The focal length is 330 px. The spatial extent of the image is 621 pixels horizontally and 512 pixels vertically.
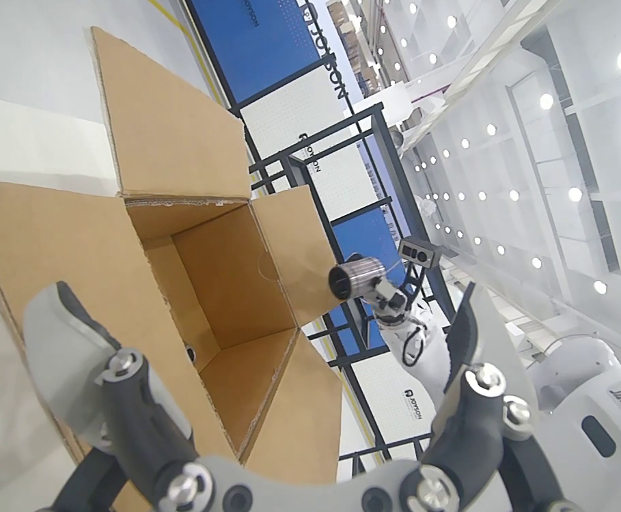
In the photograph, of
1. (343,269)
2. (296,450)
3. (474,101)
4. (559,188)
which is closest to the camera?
(296,450)

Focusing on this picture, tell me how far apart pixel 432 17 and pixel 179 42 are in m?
4.51

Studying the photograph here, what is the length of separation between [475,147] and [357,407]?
5.26 metres

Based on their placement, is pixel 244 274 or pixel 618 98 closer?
pixel 244 274

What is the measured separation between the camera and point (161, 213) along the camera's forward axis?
0.36 m

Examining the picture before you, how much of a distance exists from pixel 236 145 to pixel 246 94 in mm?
3063

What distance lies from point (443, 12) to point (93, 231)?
653.3 cm

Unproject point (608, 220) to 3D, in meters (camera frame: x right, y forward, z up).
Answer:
(4.089, 4.339, 0.492)

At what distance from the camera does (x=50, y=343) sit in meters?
0.08

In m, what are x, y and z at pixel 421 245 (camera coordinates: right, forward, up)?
(0.182, 0.540, 0.017)

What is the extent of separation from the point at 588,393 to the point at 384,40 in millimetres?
6962

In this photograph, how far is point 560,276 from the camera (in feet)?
17.19

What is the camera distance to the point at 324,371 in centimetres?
51.9

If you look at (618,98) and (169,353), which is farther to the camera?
(618,98)

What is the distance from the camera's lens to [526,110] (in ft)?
16.03

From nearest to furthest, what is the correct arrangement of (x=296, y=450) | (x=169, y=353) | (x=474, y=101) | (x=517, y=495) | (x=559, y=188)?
(x=517, y=495)
(x=169, y=353)
(x=296, y=450)
(x=559, y=188)
(x=474, y=101)

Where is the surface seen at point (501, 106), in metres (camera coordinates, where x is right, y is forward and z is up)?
(3.081, 5.267, 2.406)

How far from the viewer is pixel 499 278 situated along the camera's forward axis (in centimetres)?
621.8

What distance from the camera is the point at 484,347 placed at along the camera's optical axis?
93 millimetres

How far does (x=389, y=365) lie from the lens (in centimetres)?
338.4

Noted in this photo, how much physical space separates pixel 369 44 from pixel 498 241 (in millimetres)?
4399

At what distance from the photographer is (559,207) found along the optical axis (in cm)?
496.6

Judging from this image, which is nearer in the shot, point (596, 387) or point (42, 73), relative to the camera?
point (596, 387)
